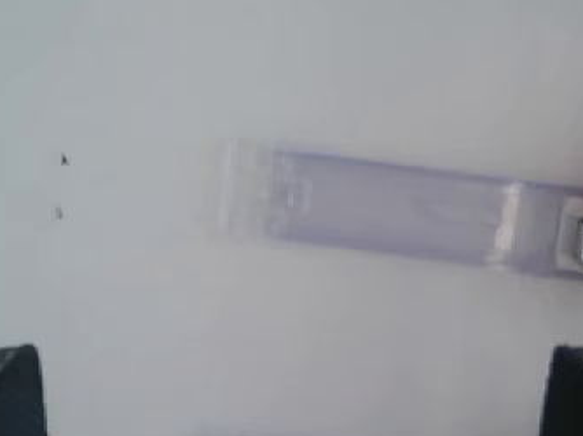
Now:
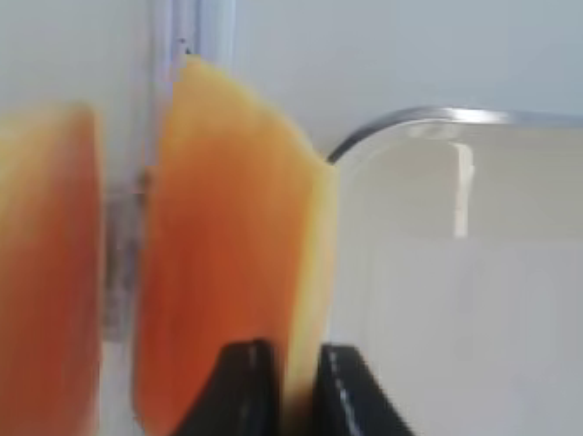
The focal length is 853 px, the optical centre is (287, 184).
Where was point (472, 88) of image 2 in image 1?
out of view
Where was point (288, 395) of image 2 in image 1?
moved
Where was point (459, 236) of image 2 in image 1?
out of view
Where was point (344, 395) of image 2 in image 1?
on the gripper
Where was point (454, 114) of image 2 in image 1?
out of view
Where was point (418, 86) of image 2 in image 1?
out of view
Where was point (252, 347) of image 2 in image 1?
on the gripper
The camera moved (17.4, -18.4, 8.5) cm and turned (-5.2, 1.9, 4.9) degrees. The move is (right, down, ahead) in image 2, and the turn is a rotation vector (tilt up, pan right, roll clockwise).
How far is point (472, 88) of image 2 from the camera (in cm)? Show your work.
In image 1: out of view, so can't triangulate
Depth by eye ≈ 20.6 cm
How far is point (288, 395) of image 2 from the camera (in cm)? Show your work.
In image 1: it moved, so can't triangulate
Depth by eye ≈ 10.4 cm
